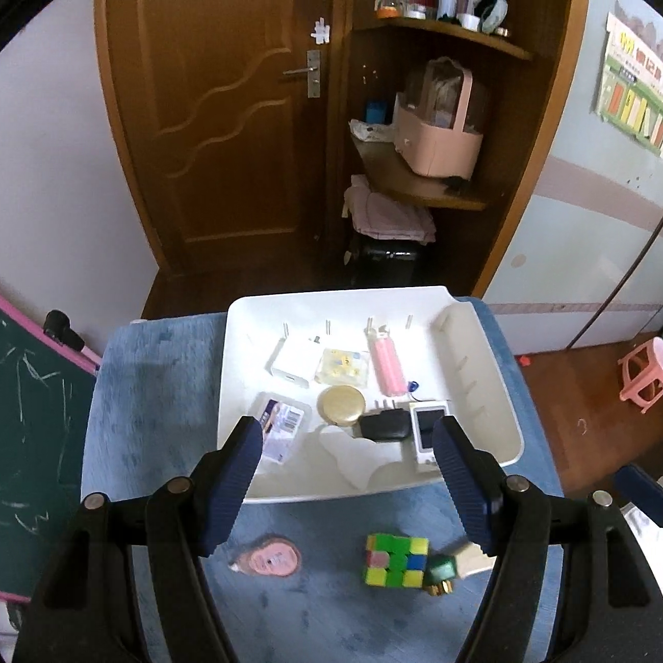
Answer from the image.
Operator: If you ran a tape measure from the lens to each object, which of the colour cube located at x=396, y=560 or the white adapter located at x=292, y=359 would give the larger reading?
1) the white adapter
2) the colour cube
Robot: 1
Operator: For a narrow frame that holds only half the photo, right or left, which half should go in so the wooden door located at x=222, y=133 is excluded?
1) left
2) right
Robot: 2
